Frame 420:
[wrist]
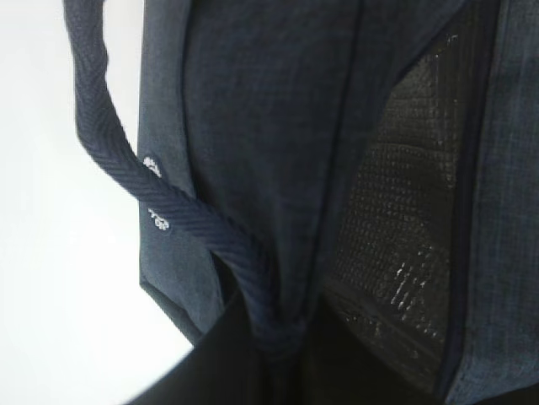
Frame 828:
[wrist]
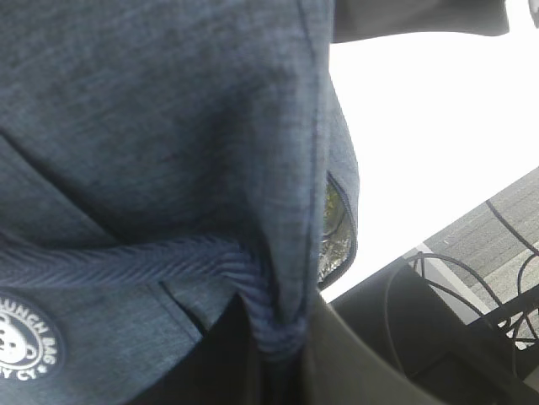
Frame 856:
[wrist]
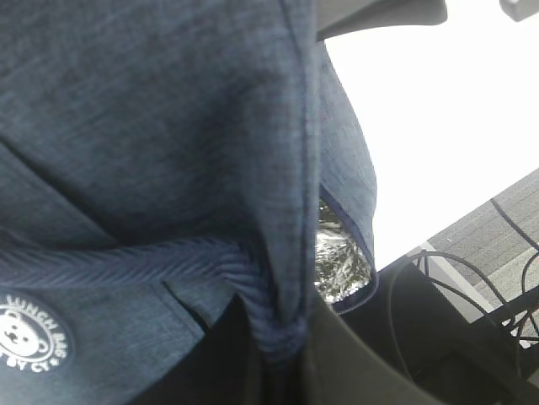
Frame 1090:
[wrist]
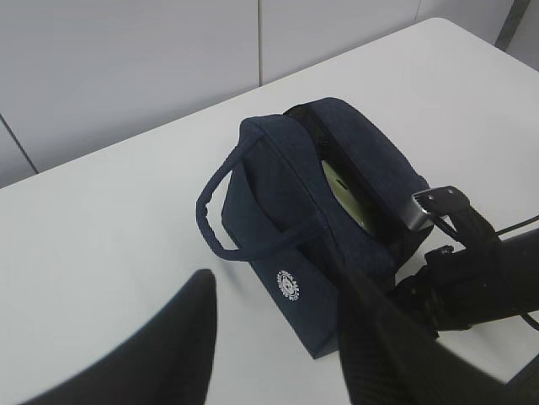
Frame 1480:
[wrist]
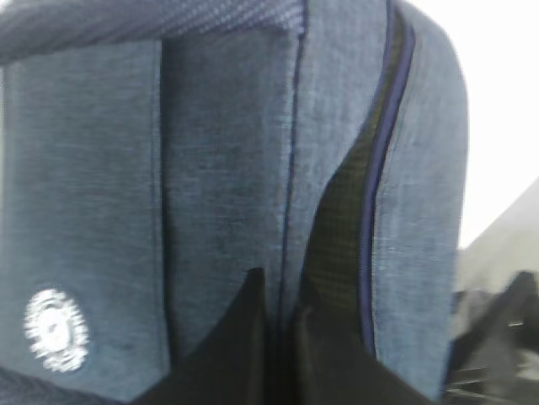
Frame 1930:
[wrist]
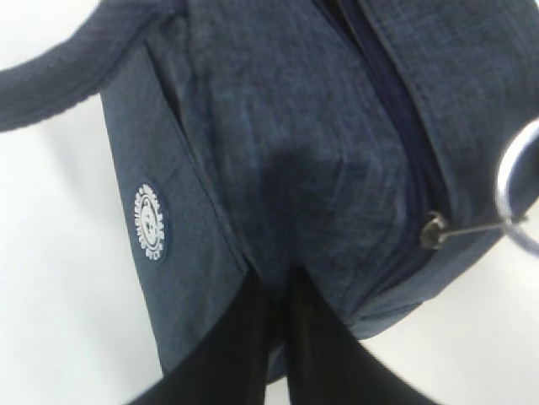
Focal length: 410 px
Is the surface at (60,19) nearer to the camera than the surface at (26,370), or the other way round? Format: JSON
{"result": "surface at (26,370)"}
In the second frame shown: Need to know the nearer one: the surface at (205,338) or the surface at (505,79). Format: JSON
{"result": "surface at (205,338)"}
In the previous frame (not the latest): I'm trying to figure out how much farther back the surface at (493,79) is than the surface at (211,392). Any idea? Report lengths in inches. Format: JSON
{"result_in": 17.7}
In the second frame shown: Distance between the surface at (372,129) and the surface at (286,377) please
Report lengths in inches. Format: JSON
{"result_in": 10.5}
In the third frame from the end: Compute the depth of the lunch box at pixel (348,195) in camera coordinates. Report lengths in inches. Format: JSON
{"result_in": 15.7}
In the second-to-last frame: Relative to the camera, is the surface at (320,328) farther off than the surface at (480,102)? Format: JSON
{"result": false}
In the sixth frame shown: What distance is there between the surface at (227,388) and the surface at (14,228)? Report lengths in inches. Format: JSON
{"result_in": 9.2}
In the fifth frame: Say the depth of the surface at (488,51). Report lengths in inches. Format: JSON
{"result_in": 19.8}
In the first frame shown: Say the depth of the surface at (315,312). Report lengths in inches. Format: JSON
{"result_in": 3.6}
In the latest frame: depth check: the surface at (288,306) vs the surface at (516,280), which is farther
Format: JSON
{"result": "surface at (516,280)"}
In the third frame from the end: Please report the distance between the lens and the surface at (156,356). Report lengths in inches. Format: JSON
{"result_in": 3.0}
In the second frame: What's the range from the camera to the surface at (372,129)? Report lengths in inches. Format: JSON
{"result_in": 12.9}
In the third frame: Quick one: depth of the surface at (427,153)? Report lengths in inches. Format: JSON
{"result_in": 13.7}
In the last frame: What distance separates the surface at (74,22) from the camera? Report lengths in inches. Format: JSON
{"result_in": 12.6}
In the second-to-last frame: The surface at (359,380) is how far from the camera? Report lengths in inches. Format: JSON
{"result_in": 2.7}
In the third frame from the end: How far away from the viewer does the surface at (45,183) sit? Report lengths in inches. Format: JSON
{"result_in": 23.7}
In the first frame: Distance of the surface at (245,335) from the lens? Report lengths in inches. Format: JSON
{"result_in": 3.3}
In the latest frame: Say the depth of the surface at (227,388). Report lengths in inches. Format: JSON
{"result_in": 2.6}
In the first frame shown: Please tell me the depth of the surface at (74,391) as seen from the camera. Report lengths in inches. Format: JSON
{"result_in": 11.5}
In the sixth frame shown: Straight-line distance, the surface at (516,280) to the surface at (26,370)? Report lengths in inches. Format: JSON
{"result_in": 12.0}
